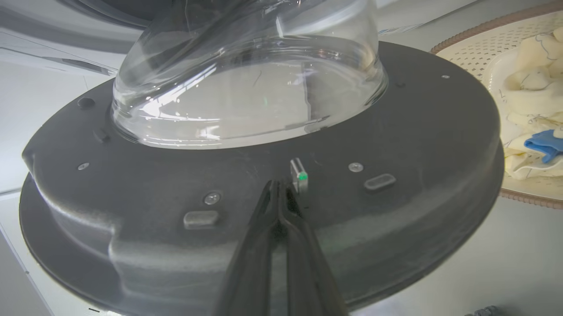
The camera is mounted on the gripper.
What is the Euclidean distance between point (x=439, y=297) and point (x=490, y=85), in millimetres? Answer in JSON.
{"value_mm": 544}
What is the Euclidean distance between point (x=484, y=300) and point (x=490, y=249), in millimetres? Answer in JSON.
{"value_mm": 125}
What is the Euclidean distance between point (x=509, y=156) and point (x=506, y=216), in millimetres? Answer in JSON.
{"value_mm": 175}
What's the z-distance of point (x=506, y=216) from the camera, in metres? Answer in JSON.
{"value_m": 0.414}
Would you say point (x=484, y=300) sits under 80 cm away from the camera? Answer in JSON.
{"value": true}
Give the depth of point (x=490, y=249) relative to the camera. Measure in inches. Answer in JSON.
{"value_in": 17.6}
